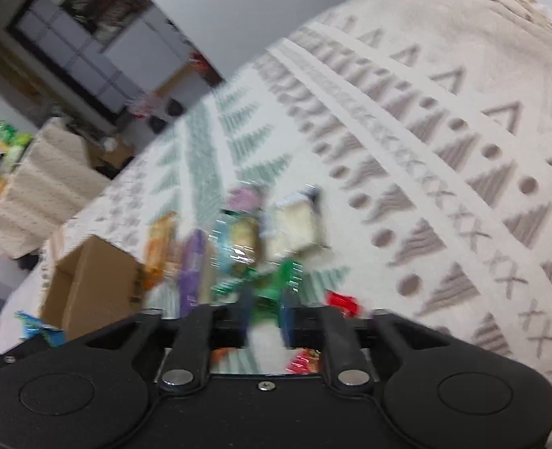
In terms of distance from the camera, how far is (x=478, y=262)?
0.170 meters

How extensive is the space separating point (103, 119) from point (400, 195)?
11.924 ft

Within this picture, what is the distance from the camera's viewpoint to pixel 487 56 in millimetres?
227

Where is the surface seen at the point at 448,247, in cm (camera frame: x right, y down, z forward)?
(12.4, 1.7, 19.0)

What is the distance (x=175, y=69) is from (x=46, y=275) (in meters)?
2.314

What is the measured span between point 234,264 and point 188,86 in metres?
2.313

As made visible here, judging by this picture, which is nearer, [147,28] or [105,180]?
[105,180]

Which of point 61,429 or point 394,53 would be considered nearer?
point 61,429

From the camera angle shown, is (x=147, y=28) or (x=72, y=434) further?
(x=147, y=28)

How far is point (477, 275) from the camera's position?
166mm

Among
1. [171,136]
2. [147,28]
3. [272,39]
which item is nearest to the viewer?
[171,136]

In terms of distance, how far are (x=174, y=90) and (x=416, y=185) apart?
2.594 m

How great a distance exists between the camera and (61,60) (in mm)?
2250

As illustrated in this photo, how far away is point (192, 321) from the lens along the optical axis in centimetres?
8.3

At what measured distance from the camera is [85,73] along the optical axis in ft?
8.127

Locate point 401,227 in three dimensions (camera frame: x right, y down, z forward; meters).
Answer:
(0.099, 0.003, 0.223)

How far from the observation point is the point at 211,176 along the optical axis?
425 mm

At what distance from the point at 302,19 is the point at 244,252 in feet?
4.893

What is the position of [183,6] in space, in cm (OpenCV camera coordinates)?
(-43.3, -103.6, 110.0)

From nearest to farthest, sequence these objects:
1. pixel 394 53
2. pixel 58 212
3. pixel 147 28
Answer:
pixel 394 53 → pixel 58 212 → pixel 147 28

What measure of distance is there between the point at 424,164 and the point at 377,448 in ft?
0.807

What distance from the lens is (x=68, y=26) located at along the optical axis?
201.7 centimetres

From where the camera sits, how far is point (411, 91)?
0.284 metres
